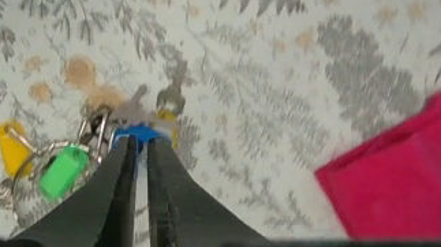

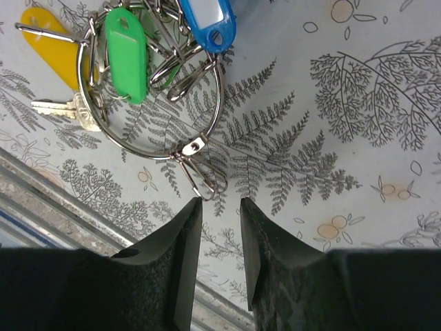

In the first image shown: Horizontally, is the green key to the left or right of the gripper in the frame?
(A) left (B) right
A
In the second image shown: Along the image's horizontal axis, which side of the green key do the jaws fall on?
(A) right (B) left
A
